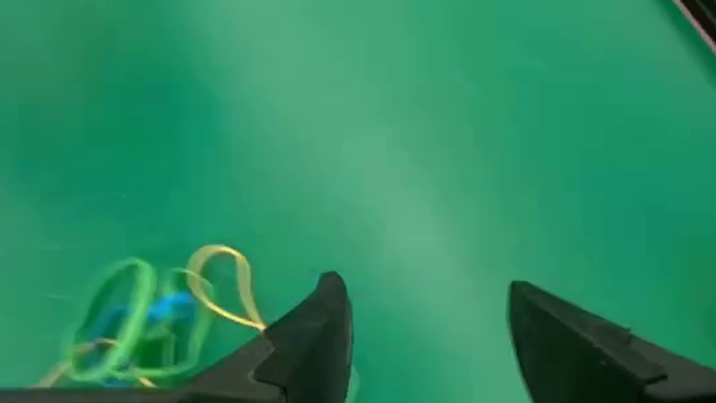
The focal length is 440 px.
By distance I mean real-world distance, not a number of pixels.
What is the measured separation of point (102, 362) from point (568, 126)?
307 millimetres

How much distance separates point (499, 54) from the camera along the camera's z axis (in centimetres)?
29.3

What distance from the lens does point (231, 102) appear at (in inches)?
11.53

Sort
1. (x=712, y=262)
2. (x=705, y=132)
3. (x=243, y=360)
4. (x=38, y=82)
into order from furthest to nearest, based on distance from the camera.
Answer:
(x=38, y=82), (x=705, y=132), (x=712, y=262), (x=243, y=360)

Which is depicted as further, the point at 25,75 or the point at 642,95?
the point at 25,75

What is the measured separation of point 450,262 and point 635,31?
20.9cm

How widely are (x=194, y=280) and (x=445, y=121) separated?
178 mm

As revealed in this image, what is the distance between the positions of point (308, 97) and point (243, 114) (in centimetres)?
4.3

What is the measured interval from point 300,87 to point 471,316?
179 millimetres

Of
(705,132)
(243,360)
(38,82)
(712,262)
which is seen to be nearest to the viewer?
(243,360)

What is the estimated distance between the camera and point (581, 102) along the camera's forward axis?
0.916 ft

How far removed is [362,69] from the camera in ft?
0.968

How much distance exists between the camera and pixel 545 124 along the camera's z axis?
27.6cm

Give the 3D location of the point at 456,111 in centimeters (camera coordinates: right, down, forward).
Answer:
(6.4, -5.7, 28.2)

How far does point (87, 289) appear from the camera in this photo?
0.261 meters

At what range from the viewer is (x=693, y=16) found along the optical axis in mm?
294

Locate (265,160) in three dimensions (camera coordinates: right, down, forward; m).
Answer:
(-0.056, -0.025, 0.279)

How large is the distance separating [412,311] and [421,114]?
0.405 feet

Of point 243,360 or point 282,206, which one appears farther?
point 282,206

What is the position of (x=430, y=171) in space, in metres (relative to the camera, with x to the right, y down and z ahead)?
(0.045, -0.018, 0.270)

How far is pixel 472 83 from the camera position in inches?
11.33

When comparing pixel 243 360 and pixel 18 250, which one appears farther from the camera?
pixel 18 250

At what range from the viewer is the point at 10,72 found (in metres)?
0.308
